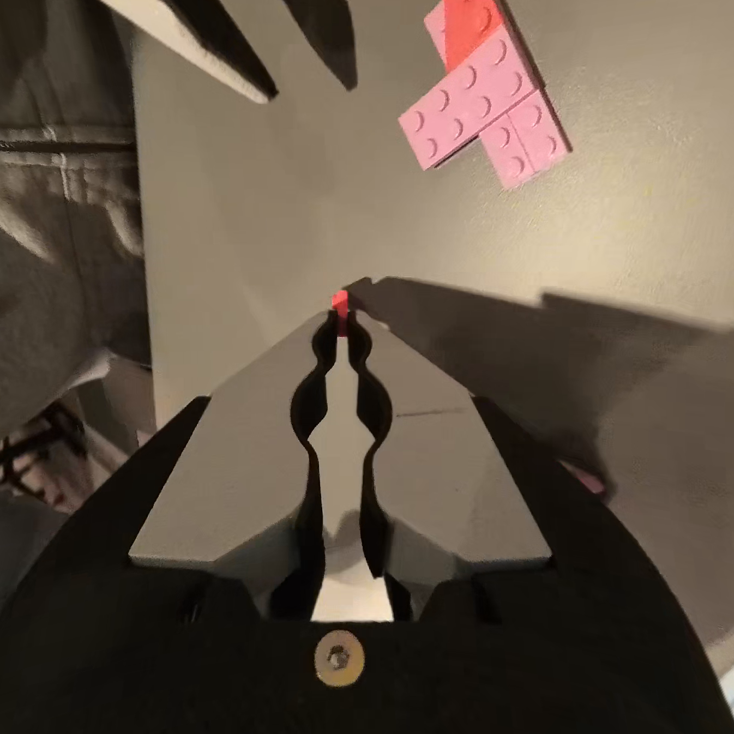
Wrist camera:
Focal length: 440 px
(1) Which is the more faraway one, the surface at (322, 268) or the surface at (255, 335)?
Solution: surface at (255, 335)
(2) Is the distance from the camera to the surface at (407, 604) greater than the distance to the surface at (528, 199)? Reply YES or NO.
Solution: YES
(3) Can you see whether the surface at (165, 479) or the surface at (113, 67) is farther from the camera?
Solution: surface at (113, 67)
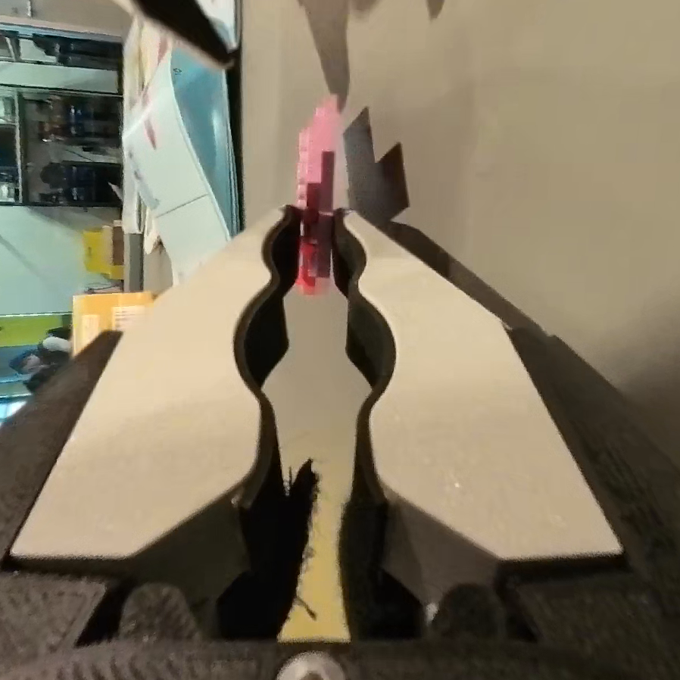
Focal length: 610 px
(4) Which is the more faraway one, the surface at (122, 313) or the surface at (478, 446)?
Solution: surface at (122, 313)
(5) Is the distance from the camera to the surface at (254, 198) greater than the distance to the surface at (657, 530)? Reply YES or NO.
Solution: YES
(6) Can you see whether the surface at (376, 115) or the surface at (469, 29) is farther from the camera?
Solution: surface at (376, 115)
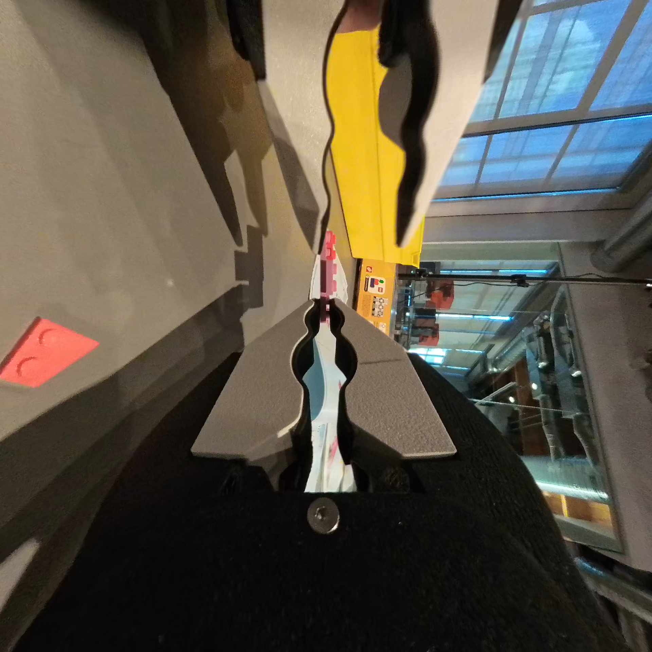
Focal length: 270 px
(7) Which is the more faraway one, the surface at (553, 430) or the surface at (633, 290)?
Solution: surface at (553, 430)
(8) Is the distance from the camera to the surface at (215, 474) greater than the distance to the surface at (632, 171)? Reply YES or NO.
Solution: NO
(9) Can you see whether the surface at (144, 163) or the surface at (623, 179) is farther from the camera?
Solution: surface at (623, 179)
